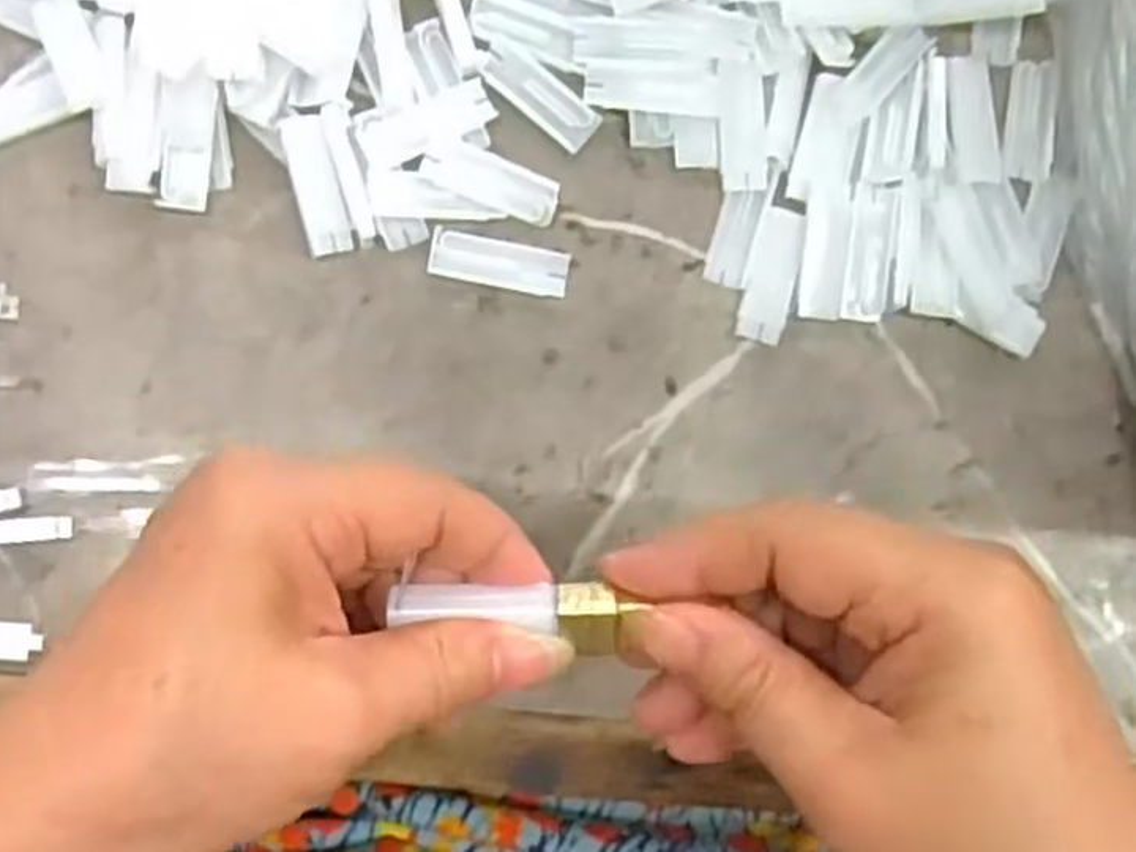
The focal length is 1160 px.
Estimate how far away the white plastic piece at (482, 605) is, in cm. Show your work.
Edges: (385, 608), (556, 608)
Actual size ~ 3.8 cm
Size in pixels = 556 - 385 = 171 px
Distance from the camera = focal length * actual size / size in pixels = 1160 * 3.8 / 171 = 25.8 cm
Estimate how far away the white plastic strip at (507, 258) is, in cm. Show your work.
Edges: (429, 251), (567, 278)
Actual size ~ 4.2 cm
Size in pixels = sqrt((567 - 429)**2 + (278 - 251)**2) = 141 px
Distance from the camera = focal length * actual size / size in pixels = 1160 * 4.2 / 141 = 34.6 cm
